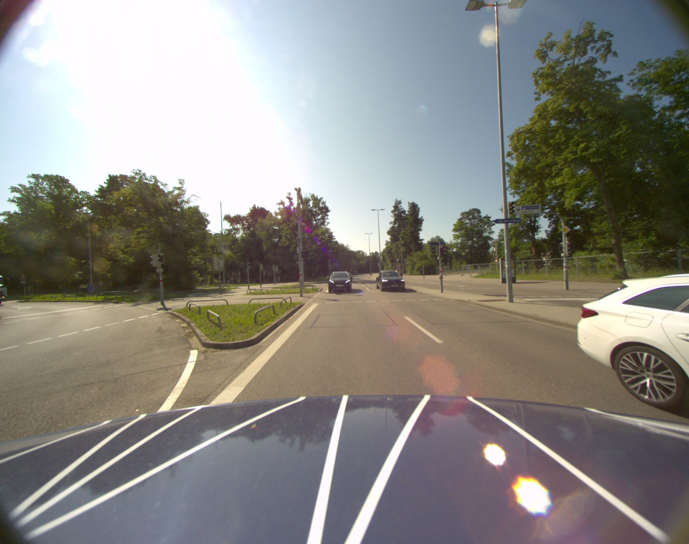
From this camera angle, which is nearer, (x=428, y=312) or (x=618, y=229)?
(x=428, y=312)

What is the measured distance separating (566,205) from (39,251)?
284 ft

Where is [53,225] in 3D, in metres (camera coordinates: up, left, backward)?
(9.45, 55.66, -46.01)

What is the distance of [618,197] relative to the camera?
1987 cm

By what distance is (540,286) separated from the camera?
19.6 meters

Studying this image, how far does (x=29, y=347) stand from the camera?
22.1 ft

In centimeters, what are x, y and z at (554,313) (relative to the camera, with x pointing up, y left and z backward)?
(-60, -325, -377)

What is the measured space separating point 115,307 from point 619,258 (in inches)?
1386

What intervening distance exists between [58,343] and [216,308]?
16.6 ft

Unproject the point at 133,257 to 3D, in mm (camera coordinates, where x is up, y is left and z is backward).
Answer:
(3340, 41969, -47807)

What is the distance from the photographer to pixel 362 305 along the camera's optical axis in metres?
12.0

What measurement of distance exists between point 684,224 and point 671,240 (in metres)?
3.32

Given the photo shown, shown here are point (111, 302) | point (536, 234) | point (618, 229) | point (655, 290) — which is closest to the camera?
point (655, 290)

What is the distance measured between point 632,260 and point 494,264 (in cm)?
2231

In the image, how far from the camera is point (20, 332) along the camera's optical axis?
895 centimetres

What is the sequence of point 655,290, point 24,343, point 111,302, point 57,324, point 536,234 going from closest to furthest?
point 655,290 < point 24,343 < point 57,324 < point 111,302 < point 536,234

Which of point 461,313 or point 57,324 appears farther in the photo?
point 57,324

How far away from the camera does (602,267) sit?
859 inches

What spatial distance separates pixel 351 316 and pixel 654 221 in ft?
84.3

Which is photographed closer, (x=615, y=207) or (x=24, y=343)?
(x=24, y=343)

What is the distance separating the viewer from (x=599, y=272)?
21950 mm

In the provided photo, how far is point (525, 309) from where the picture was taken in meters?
4.39

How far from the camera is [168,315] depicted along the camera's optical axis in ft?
35.9
